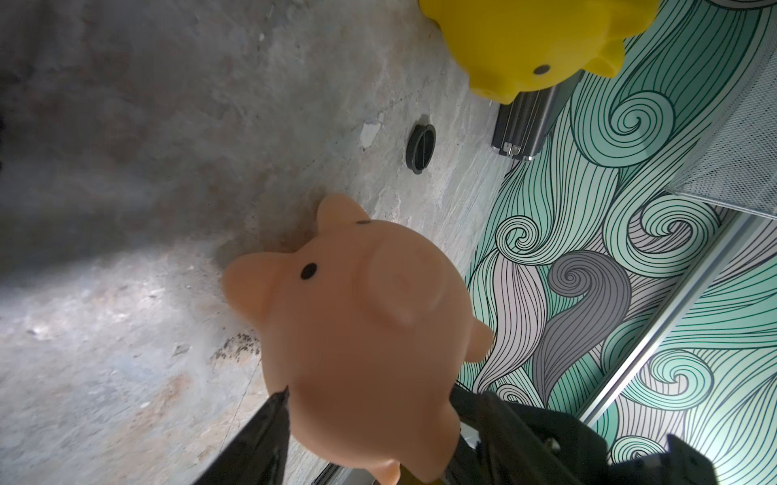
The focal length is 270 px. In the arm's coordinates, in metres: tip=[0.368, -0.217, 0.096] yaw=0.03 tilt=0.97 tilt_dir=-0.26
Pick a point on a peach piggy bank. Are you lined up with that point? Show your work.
Peach piggy bank: pixel (357, 307)
Where the gripper would land if it went straight down: (238, 286)
Error right in the image ≈ 0.013 m
Error up in the image ≈ 0.020 m (as if seen from straight overhead; perspective puts the point's pixel below the landing spot)
Image right, in the arm's axes = (cos(yaw), sin(yaw)) = (cos(0.03), sin(0.03)) = (1.000, 0.030)
Image up, in the arm's axes = (-sin(yaw), cos(yaw)) = (-0.030, 1.000)
Move = error right · image right + error up · image up = 0.013 · (1.000, 0.030) + 0.020 · (-0.030, 1.000) = (0.012, 0.020) m
Goal = tip + move = (0.368, -0.217) + (0.012, 0.020) = (0.380, -0.197) m
Length of the move = √(0.012² + 0.020²) = 0.023 m
Lined up (within 0.02 m)? 0.023 ≥ 0.02, so no
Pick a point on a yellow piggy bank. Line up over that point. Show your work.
Yellow piggy bank: pixel (519, 44)
Where the gripper would land if it went straight down: (238, 286)
Error right in the image ≈ 0.143 m
Error up in the image ≈ 0.084 m
Image right, in the arm's axes = (cos(yaw), sin(yaw)) = (cos(0.03), sin(0.03)) = (1.000, 0.030)
Image up, in the arm's axes = (-sin(yaw), cos(yaw)) = (-0.030, 1.000)
Move = error right · image right + error up · image up = 0.143 · (1.000, 0.030) + 0.084 · (-0.030, 1.000) = (0.140, 0.088) m
Goal = tip + move = (0.368, -0.217) + (0.140, 0.088) = (0.508, -0.129) m
Length of the move = √(0.140² + 0.088²) = 0.165 m
Lined up already (within 0.02 m)? 0.165 ≥ 0.02, so no
